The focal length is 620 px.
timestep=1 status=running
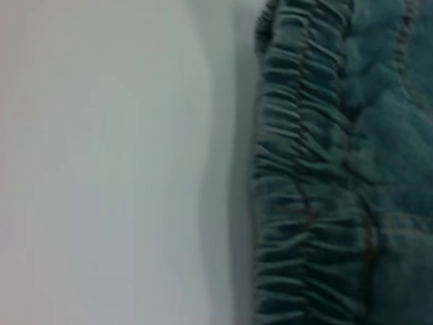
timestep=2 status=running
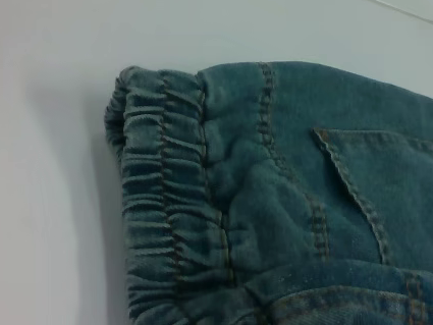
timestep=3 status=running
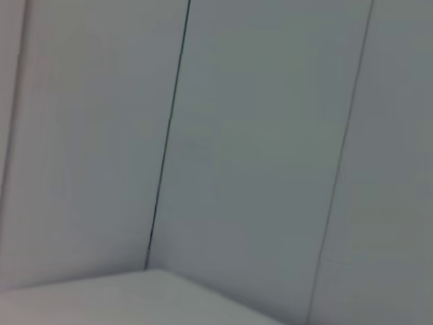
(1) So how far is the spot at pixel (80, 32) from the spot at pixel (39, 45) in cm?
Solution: 8.5 cm
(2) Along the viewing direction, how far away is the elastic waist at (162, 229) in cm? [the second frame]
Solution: 25.6 cm
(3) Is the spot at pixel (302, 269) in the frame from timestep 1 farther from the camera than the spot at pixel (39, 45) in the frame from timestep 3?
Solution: no
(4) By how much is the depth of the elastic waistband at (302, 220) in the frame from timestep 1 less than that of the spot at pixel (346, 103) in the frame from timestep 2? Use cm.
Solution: 12.7 cm
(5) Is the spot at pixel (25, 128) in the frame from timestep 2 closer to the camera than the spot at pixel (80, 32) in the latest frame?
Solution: yes
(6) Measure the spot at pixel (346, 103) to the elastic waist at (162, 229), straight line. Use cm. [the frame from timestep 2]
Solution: 17.0 cm
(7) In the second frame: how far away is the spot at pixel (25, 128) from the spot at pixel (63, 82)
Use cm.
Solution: 3.7 cm
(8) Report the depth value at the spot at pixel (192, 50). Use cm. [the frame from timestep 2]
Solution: 35.9 cm
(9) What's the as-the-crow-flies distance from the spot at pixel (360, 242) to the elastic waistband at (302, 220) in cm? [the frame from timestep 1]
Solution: 2.4 cm
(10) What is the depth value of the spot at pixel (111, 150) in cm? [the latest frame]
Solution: 114.5 cm
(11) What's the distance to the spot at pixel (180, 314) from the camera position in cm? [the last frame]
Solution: 105.8 cm
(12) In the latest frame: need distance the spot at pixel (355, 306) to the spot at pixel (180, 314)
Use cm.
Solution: 29.6 cm
